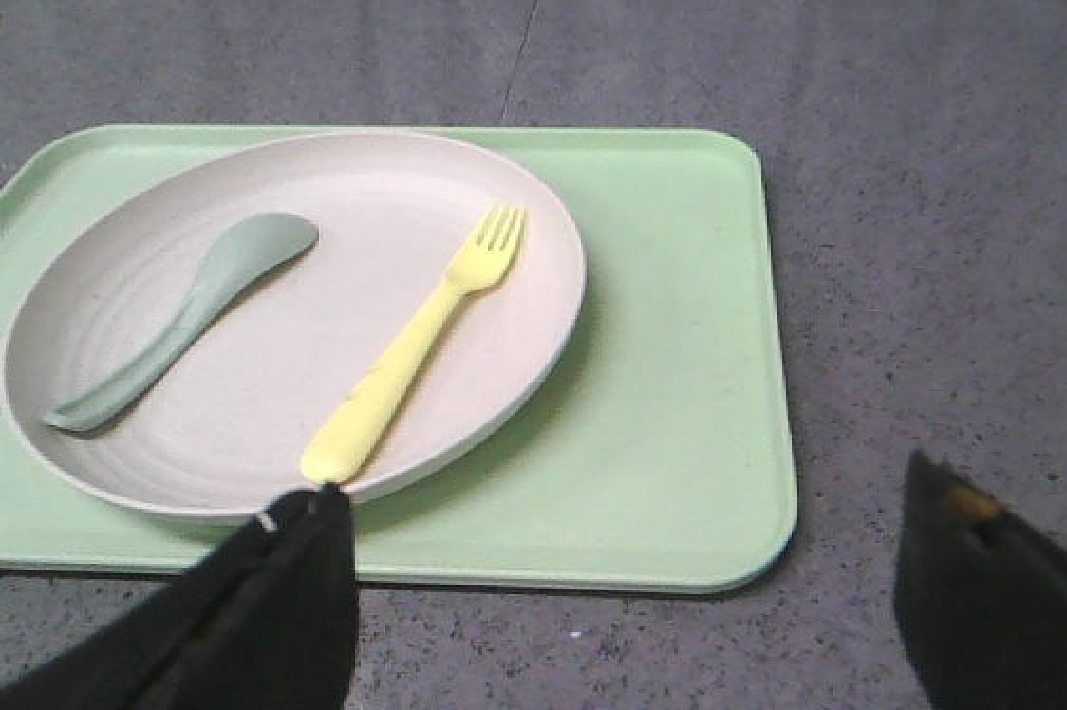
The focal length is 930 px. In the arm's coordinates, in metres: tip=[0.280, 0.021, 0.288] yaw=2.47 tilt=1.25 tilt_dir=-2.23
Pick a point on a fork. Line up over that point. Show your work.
Fork: at (338, 448)
Going straight down, the gripper lands: below the picture
Gap right in the picture ≈ -0.109 m
Gap up in the picture ≈ 0.157 m
Picture right, in the arm's axes = (cos(yaw), sin(yaw)) = (cos(2.47), sin(2.47)) = (-0.783, 0.622)
Picture up, in the arm's axes = (-sin(yaw), cos(yaw)) = (-0.622, -0.783)
Move = gap right × picture right + gap up × picture up = -0.109 × (-0.783, 0.622) + 0.157 × (-0.622, -0.783) = (-0.012, -0.191) m
Target = tip + move = (0.280, 0.021) + (-0.012, -0.191) = (0.268, -0.170) m
Length of the move = √((-0.012)² + (-0.191)²) = 0.191 m
Lined up to begin with (within 0.02 m)? 0.191 ≥ 0.02, so no
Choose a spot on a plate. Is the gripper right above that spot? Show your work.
Plate: at (213, 439)
Going straight down, the gripper lands: below the picture
Gap right in the picture ≈ -0.162 m
Gap up in the picture ≈ 0.172 m
Picture right, in the arm's axes = (cos(yaw), sin(yaw)) = (cos(2.47), sin(2.47)) = (-0.783, 0.622)
Picture up, in the arm's axes = (-sin(yaw), cos(yaw)) = (-0.622, -0.783)
Move = gap right × picture right + gap up × picture up = -0.162 × (-0.783, 0.622) + 0.172 × (-0.622, -0.783) = (0.020, -0.235) m
Target = tip + move = (0.280, 0.021) + (0.020, -0.235) = (0.300, -0.214) m
Length of the move = √(0.020² + (-0.235)²) = 0.236 m
Lined up (within 0.02 m)? 0.236 ≥ 0.02, so no
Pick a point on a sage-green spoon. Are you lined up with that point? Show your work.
Sage-green spoon: at (262, 240)
Going straight down, the gripper lands: below the picture
Gap right in the picture ≈ -0.164 m
Gap up in the picture ≈ 0.269 m
Picture right, in the arm's axes = (cos(yaw), sin(yaw)) = (cos(2.47), sin(2.47)) = (-0.783, 0.622)
Picture up, in the arm's axes = (-sin(yaw), cos(yaw)) = (-0.622, -0.783)
Move = gap right × picture right + gap up × picture up = -0.164 × (-0.783, 0.622) + 0.269 × (-0.622, -0.783) = (-0.039, -0.313) m
Target = tip + move = (0.280, 0.021) + (-0.039, -0.313) = (0.241, -0.292) m
Length of the move = √((-0.039)² + (-0.313)²) = 0.315 m
Lined up (within 0.02 m)? 0.315 ≥ 0.02, so no
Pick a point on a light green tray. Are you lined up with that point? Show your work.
Light green tray: at (642, 471)
Going straight down, the gripper lands: below the picture
Gap right in the picture ≈ 0.000 m
Gap up in the picture ≈ 0.149 m
Picture right, in the arm's axes = (cos(yaw), sin(yaw)) = (cos(2.47), sin(2.47)) = (-0.783, 0.622)
Picture up, in the arm's axes = (-sin(yaw), cos(yaw)) = (-0.622, -0.783)
Move = gap right × picture right + gap up × picture up = 0.000 × (-0.783, 0.622) + 0.149 × (-0.622, -0.783) = (-0.093, -0.117) m
Target = tip + move = (0.280, 0.021) + (-0.093, -0.117) = (0.187, -0.096) m
Length of the move = √((-0.093)² + (-0.117)²) = 0.149 m
Lined up (within 0.02 m)? 0.149 ≥ 0.02, so no
